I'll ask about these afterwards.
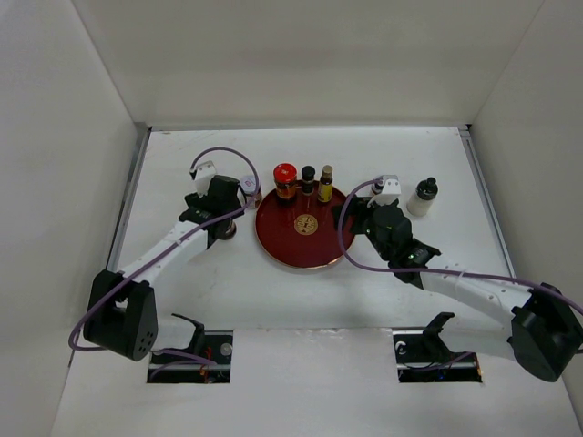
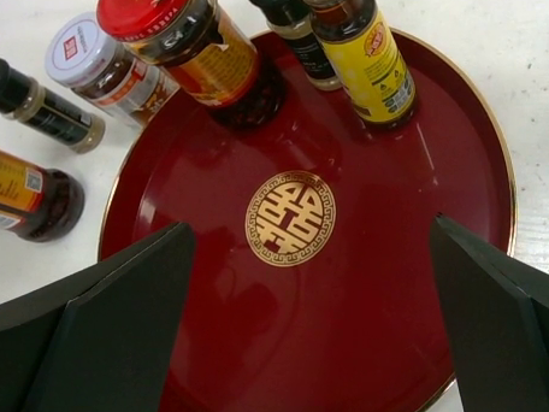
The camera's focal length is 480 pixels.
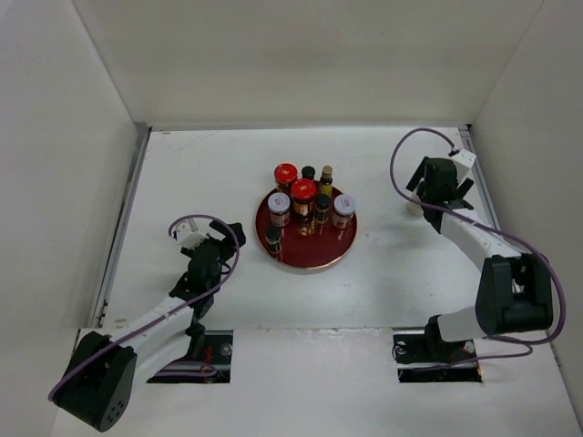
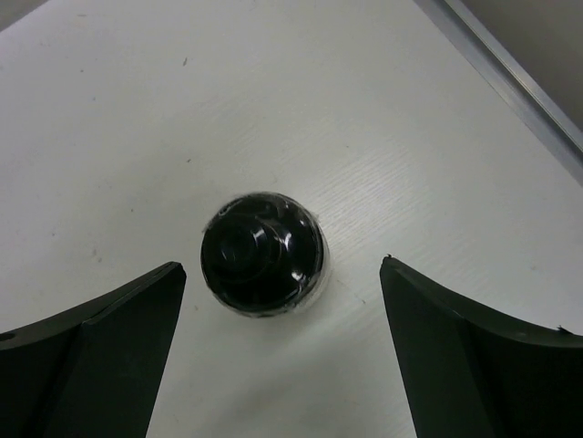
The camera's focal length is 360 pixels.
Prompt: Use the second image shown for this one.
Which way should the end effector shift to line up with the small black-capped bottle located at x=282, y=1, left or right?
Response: Left.

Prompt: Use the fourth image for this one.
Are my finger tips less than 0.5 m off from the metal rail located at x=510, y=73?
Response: Yes.

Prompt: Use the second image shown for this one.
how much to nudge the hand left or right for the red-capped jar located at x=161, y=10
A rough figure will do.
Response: 0.08 m left.

